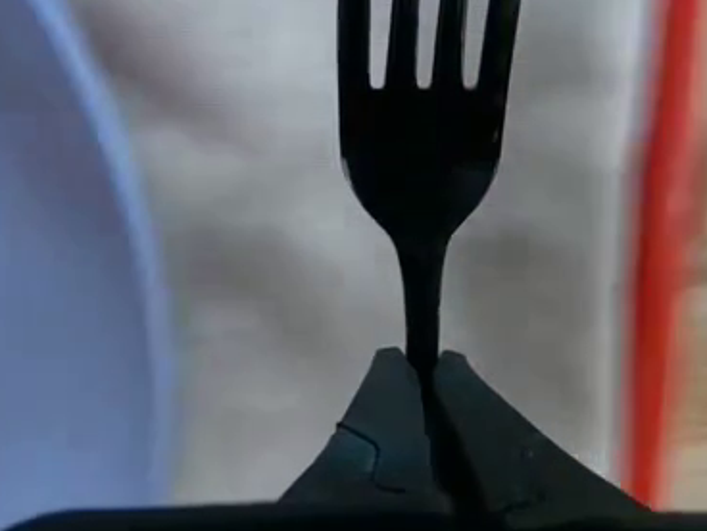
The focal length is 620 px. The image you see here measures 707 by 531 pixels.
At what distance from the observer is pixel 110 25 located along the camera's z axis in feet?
0.402

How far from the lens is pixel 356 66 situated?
0.334 ft

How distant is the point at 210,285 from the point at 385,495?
0.258 feet

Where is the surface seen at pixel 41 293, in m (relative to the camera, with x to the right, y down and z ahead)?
(-0.063, 0.006, 0.127)

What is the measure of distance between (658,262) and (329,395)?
77 millimetres

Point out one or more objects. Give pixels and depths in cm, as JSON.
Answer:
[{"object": "thin dark fork", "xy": [425, 120], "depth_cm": 10.2}]

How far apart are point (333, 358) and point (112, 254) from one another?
0.050 meters

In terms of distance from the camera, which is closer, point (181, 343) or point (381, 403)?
point (381, 403)

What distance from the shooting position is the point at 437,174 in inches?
4.04

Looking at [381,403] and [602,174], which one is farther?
[602,174]

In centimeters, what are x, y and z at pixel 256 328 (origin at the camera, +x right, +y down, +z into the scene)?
(-2.0, 1.3, 13.2)

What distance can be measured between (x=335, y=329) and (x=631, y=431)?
0.233 feet

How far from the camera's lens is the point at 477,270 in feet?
0.440

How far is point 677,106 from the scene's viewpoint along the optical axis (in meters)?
0.131

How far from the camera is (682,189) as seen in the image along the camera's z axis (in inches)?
5.12

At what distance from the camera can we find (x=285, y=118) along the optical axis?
128 mm

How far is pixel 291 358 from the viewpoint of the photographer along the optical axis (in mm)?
134

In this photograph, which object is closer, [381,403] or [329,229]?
[381,403]
